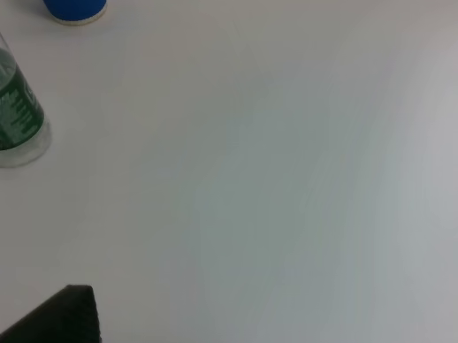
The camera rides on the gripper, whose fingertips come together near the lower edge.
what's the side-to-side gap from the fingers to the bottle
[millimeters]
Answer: left 187
